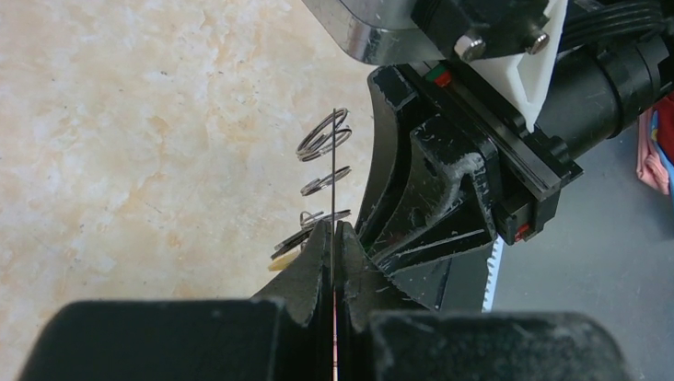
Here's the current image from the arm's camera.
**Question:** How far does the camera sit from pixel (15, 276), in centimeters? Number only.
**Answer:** 29.8

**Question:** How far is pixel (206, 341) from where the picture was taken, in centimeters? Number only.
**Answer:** 3.2

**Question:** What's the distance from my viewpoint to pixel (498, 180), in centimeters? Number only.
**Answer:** 13.8

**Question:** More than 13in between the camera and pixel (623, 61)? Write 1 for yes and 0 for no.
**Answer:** 0

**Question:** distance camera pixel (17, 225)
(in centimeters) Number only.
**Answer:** 30.8

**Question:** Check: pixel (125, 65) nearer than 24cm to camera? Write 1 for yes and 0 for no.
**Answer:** 0

